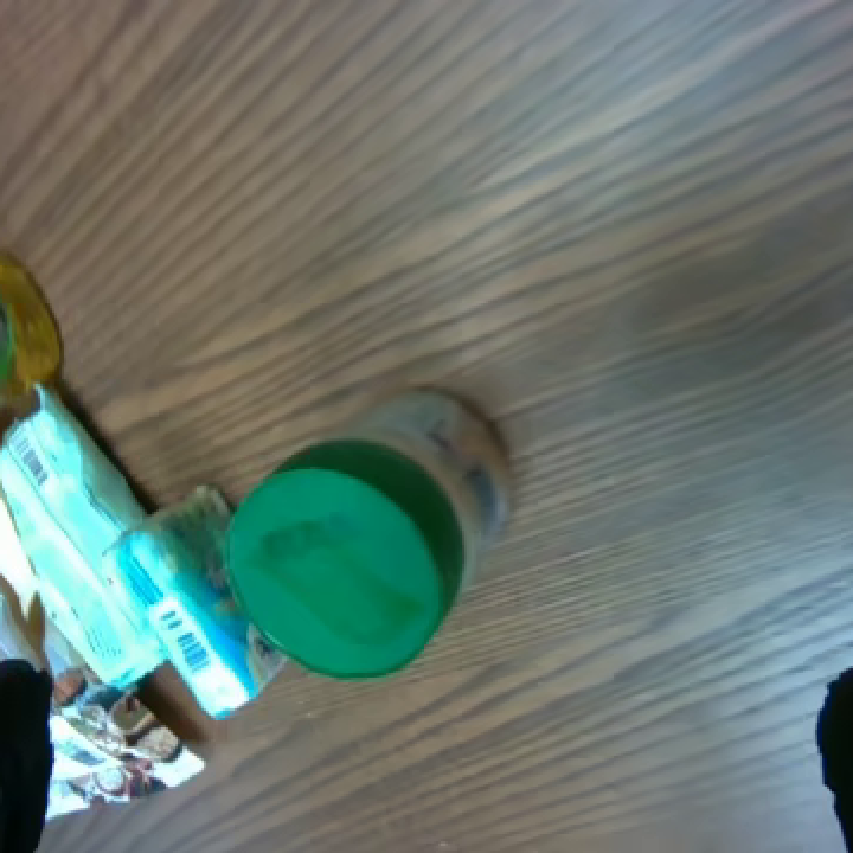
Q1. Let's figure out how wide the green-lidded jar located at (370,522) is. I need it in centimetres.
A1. 5.8 cm.

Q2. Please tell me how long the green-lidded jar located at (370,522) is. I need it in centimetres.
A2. 9.9 cm.

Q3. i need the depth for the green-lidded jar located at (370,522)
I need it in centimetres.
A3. 20.4 cm.

